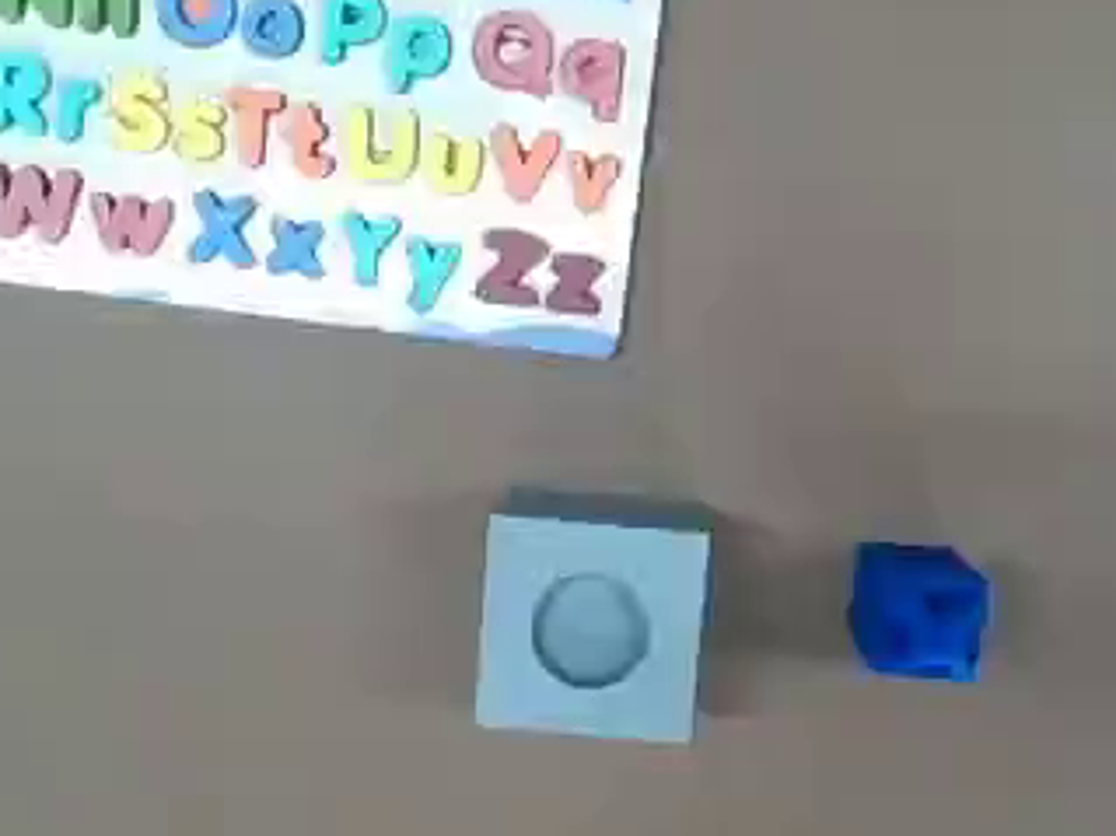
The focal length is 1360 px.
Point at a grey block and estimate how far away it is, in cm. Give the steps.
Position in the image: (592, 620)
Endpoints: (485, 607), (701, 624)
Span in the image = √((701 - 485)² + (624 - 607)²) = 217 px
True span ≈ 8.9 cm
Depth = focal length · true span / span in the image = 1360 · 8.9 / 217 = 55.8 cm
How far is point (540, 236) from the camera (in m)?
0.60
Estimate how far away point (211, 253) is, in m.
0.60
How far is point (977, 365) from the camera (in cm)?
61.8
